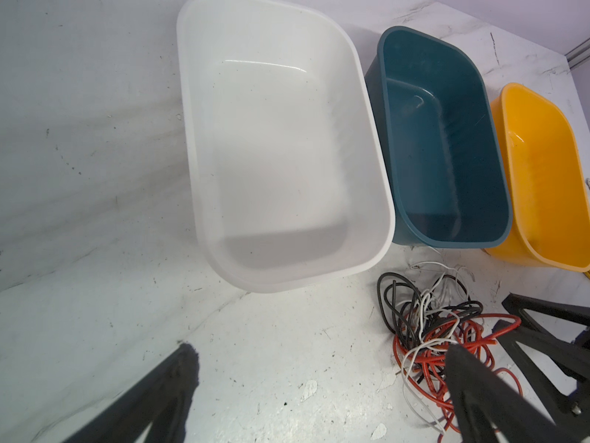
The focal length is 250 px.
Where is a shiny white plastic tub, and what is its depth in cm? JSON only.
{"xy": [295, 211], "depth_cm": 26.0}
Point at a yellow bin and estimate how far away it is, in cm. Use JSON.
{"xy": [550, 237], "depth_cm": 38.2}
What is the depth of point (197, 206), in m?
0.17
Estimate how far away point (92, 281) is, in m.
0.19
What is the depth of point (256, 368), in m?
0.22
